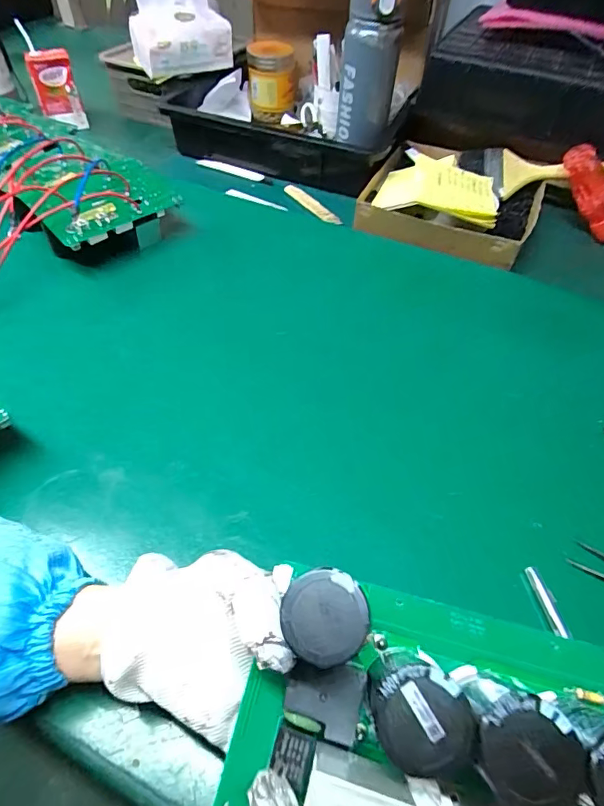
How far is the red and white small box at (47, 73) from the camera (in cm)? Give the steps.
Edges: (15, 18), (87, 129)
Physical size ≈ 23.1 cm
Size in pixels = sqrt((87 - 15)^2 + (129 - 18)^2) = 132 px
Focal length ≈ 460 px
Depth = focal length * physical size / size in pixels = 460 * 23.1 / 132 = 80.5 cm
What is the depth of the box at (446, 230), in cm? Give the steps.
Edges: (362, 190), (534, 229)
Physical size ≈ 23.9 cm
Size in pixels = sqrt((534 - 362)^2 + (229 - 190)^2) = 176 px
Depth = focal length * physical size / size in pixels = 460 * 23.9 / 176 = 62.5 cm
